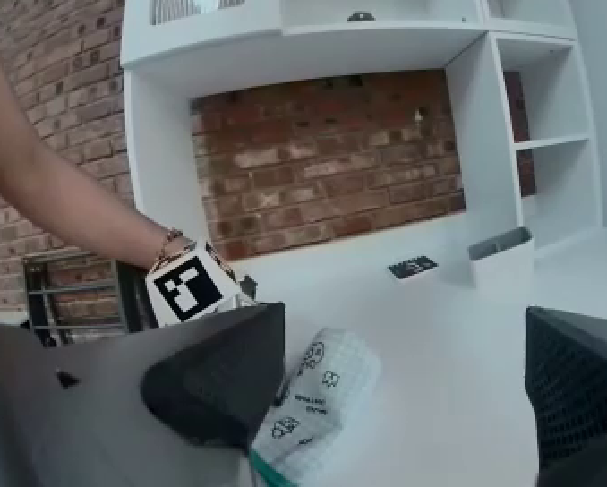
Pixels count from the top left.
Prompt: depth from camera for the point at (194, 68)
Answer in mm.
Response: Roughly 489 mm.

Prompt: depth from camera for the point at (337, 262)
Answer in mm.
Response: Roughly 707 mm.

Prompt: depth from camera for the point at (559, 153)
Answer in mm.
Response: Roughly 480 mm.

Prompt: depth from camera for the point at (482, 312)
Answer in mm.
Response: Roughly 375 mm.

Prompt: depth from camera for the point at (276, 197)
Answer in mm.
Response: Roughly 780 mm.

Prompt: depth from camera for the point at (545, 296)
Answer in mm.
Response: Roughly 335 mm.

